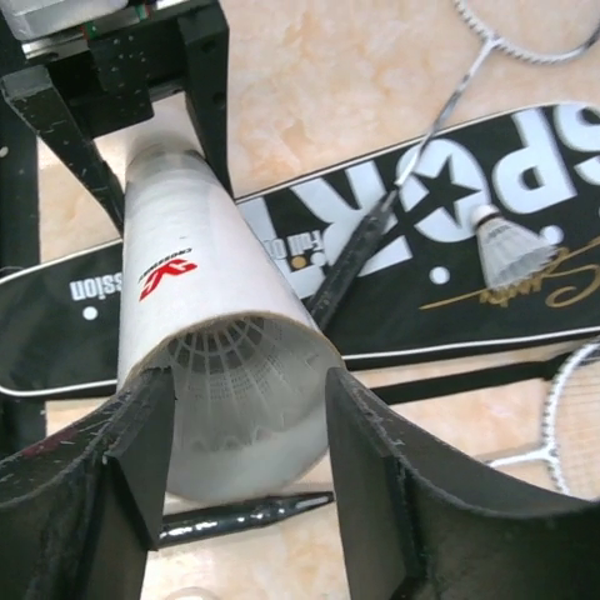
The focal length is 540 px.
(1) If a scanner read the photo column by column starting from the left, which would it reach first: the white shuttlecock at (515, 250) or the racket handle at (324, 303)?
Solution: the racket handle
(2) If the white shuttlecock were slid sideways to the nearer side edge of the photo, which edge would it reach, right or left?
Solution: right
